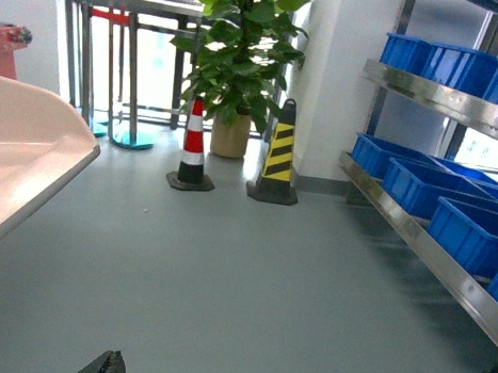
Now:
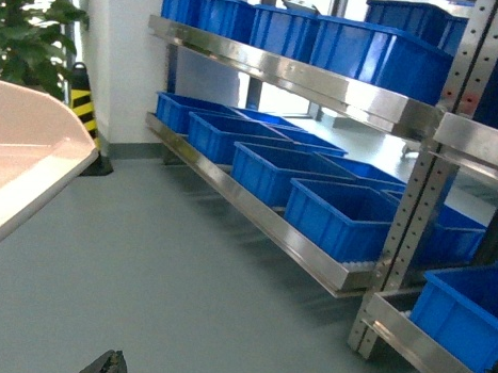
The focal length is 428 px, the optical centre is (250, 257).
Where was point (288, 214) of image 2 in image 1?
[494, 288]
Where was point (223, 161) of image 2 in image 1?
[420, 214]
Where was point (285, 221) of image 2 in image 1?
[488, 293]
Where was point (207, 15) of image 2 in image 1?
[434, 64]
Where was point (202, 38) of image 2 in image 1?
[423, 87]
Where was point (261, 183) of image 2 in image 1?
[465, 247]
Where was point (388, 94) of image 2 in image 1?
out of view
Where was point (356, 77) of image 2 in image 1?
out of view
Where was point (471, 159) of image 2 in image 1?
out of view
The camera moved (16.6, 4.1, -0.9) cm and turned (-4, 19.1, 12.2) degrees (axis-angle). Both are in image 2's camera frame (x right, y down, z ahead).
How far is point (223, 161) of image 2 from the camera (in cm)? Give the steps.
Same point in image 1: (420, 214)
Lens distortion: small
With the camera's turn undone = (420, 214) rotated by (4, -19.1, -12.2) degrees = (256, 169)
Parallax in x = 256 − 223 = 33 px
Pixels from centre = 256 − 250 = 6 px
Depth = (focal length × move right − pixels from centre × move ahead) / parallax = (428 × 16.6 − 6 × (-0.9)) / 33 = (7104.8 − (-5.4)) / 33 = 7110.2 / 33 = 215.5 cm
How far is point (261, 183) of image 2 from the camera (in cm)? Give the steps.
Same point in image 1: (465, 247)
Lens distortion: small
With the camera's turn undone = (465, 247) rotated by (4, -19.1, -12.2) degrees = (300, 193)
Parallax in x = 300 − 261 = 39 px
Pixels from centre = 300 − 250 = 50 px
Depth = (focal length × move right − pixels from centre × move ahead) / parallax = (428 × 16.6 − 50 × (-0.9)) / 39 = (7104.8 − (-45)) / 39 = 7149.8 / 39 = 183.3 cm
